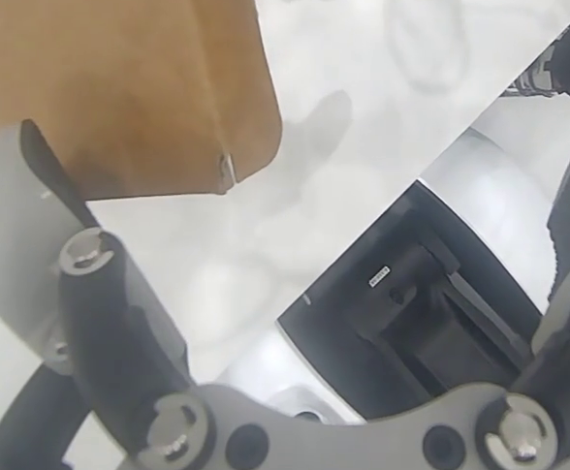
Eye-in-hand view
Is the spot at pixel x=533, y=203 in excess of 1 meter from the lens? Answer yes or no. no
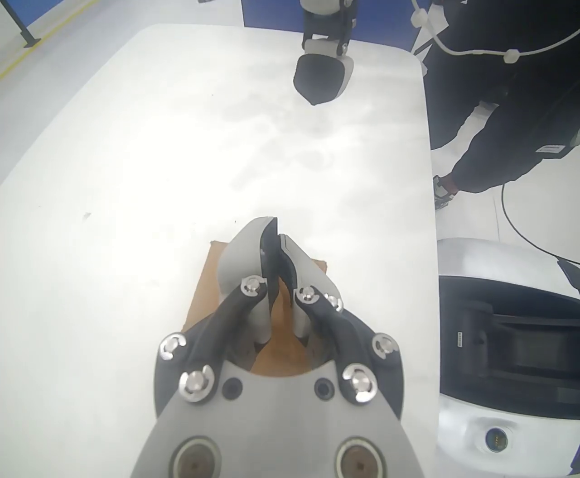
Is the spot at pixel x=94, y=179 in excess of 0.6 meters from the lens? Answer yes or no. no
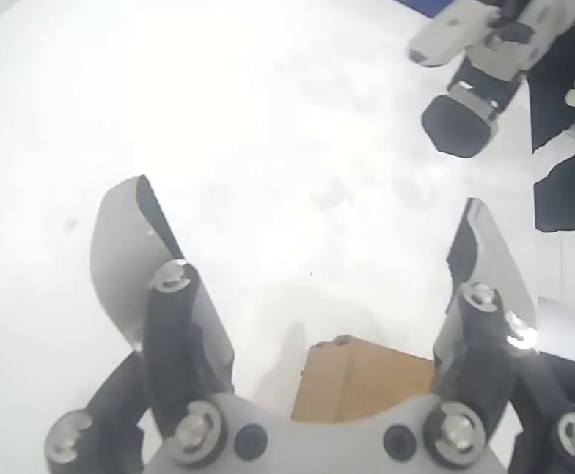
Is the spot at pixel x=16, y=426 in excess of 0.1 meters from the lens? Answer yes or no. yes
